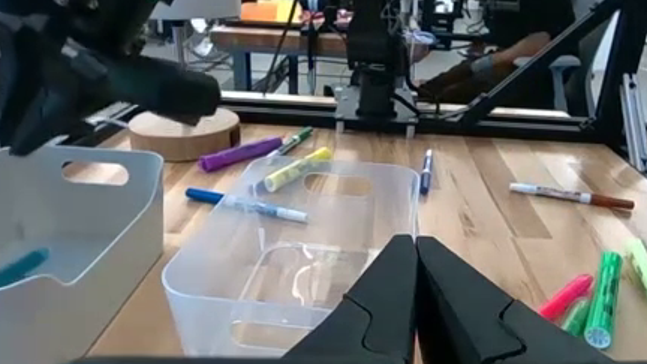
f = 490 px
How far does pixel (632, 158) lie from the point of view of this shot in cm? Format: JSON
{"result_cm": 63.8}

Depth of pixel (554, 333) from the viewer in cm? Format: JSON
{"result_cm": 6.2}

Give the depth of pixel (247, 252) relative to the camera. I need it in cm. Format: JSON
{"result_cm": 40.9}

